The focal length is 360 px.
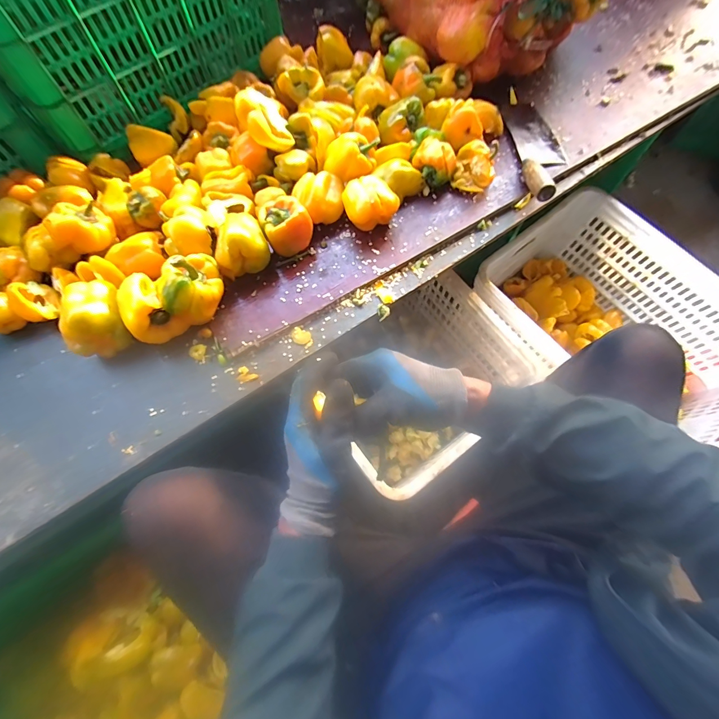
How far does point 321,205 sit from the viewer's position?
563mm

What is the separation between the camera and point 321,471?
1.126 feet

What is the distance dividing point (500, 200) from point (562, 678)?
62.6cm

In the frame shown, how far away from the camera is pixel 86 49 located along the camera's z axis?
52.2 cm

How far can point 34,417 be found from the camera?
1.603 ft

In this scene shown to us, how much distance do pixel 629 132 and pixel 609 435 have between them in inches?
24.79

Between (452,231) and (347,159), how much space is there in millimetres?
204

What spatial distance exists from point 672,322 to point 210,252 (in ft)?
3.045

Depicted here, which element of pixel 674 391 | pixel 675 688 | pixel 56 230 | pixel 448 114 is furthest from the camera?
pixel 448 114

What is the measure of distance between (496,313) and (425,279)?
0.649 ft

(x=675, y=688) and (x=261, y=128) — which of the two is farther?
(x=261, y=128)

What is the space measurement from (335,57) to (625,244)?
0.685m

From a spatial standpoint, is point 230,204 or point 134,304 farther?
point 230,204

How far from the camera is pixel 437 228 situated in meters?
0.585

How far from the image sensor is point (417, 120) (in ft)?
2.032

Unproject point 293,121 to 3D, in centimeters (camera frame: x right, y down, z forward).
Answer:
(-10.8, -38.9, 58.5)

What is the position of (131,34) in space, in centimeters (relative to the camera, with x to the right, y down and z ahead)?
(-35.0, -49.9, 54.7)

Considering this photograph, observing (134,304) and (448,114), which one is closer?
(134,304)

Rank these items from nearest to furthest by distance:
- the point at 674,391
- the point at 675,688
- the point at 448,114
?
the point at 675,688
the point at 674,391
the point at 448,114

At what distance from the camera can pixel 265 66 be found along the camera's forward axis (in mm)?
692

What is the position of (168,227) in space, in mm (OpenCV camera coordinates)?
(-266, -183, 497)

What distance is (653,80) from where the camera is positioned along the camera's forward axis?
0.675 meters

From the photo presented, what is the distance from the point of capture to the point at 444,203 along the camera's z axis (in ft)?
1.968
